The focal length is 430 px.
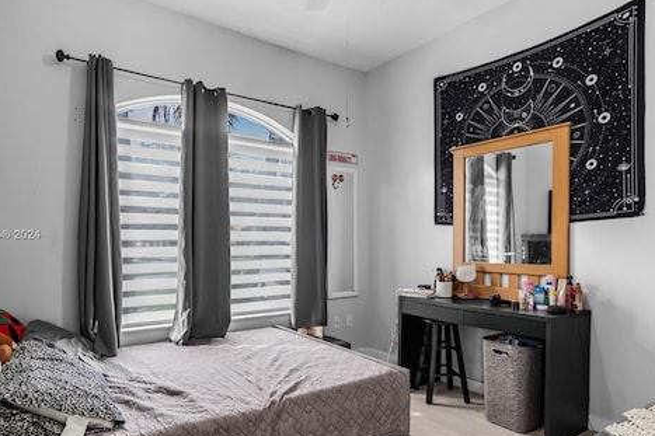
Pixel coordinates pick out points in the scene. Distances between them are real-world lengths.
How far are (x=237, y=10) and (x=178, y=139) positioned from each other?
104 cm

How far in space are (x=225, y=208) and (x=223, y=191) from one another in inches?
5.0

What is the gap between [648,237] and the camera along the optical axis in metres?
2.50

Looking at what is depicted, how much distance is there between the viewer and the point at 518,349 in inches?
105

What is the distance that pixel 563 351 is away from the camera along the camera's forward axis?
2.52 m

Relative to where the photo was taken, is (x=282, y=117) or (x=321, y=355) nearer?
(x=321, y=355)

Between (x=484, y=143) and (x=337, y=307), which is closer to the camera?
(x=484, y=143)

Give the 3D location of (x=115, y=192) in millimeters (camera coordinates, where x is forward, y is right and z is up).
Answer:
(2803, -1394, 163)

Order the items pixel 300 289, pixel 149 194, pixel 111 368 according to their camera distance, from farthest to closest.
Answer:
pixel 300 289
pixel 149 194
pixel 111 368

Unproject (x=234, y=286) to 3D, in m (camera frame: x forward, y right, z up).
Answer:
(3.49, -0.76, -0.56)

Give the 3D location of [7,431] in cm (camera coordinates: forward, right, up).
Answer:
(140, -108, -72)

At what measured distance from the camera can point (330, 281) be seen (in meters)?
4.08

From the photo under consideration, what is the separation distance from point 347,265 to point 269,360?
172cm

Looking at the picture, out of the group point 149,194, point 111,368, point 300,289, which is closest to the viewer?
point 111,368

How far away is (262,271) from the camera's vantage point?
364 centimetres

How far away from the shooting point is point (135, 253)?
9.89 feet

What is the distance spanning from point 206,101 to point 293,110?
0.84 m

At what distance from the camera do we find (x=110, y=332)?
8.70ft

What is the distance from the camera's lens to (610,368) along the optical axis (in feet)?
8.57

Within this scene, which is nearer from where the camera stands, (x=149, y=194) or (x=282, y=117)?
(x=149, y=194)

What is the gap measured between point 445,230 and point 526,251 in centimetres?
70

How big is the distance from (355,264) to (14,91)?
298 cm

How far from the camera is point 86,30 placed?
2863 mm
